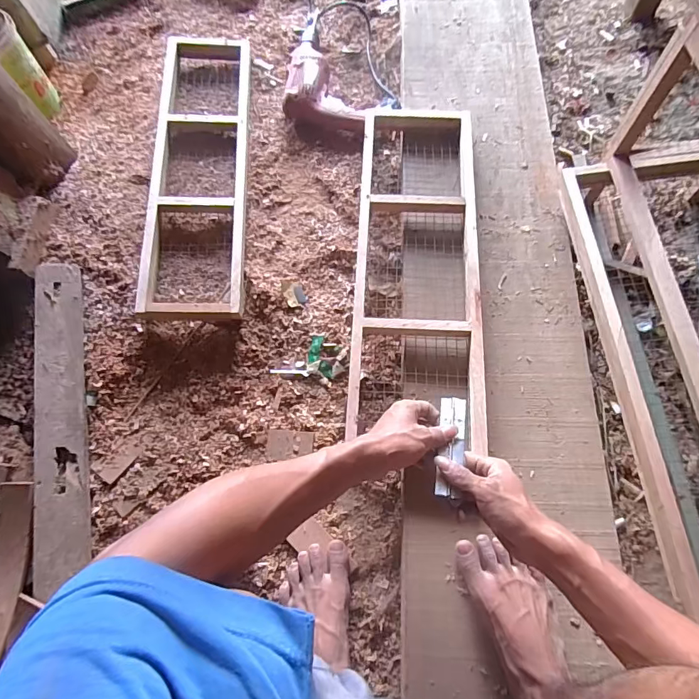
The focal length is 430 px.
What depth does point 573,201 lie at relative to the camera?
2.239 feet

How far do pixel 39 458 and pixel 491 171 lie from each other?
33.95 inches

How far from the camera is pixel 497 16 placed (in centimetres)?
92.8

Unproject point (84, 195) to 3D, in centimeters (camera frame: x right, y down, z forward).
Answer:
(-47.6, -27.7, 77.3)

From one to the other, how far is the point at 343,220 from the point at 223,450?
45.2cm

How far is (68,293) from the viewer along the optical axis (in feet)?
2.326

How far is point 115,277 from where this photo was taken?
74.1cm

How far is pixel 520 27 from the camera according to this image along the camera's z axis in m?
0.916

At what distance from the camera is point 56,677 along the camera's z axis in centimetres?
17.3

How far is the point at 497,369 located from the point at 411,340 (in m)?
0.136

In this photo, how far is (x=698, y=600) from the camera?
18.59 inches

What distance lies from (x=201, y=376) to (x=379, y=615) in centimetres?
43.7

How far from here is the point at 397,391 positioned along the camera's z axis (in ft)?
2.199

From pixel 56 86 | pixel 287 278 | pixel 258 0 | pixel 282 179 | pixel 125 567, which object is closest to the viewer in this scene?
pixel 125 567

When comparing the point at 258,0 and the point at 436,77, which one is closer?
the point at 436,77

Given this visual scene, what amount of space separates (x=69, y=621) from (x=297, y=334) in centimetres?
55.2

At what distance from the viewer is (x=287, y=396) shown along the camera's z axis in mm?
696

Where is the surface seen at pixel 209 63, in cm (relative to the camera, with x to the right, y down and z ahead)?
(-30.3, -61.8, 93.0)

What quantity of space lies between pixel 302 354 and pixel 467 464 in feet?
1.124

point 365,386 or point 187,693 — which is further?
point 365,386

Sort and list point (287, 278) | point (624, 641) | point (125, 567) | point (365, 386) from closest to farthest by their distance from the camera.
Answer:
point (125, 567) → point (624, 641) → point (365, 386) → point (287, 278)

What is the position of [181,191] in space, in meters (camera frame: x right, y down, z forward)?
(-0.312, -0.293, 0.799)

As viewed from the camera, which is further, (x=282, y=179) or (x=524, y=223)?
(x=282, y=179)
